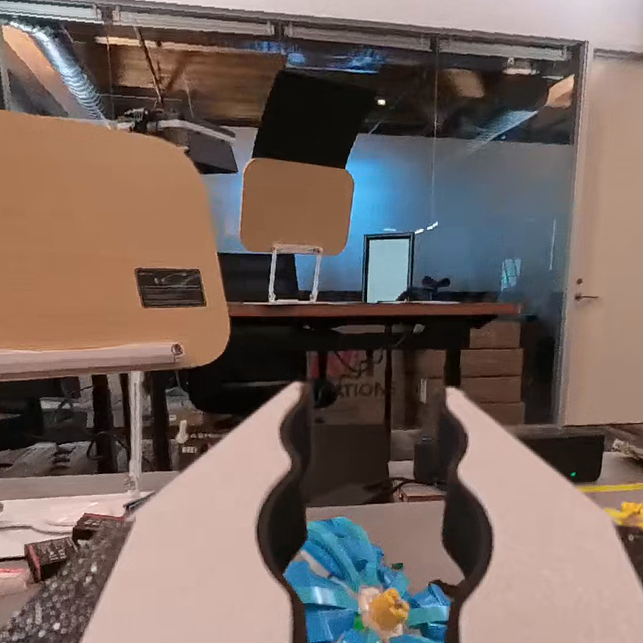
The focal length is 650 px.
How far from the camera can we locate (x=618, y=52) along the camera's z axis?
4.387 metres

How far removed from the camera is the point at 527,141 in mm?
4373

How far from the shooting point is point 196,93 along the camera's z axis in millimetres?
4515

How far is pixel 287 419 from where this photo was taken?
0.393 feet
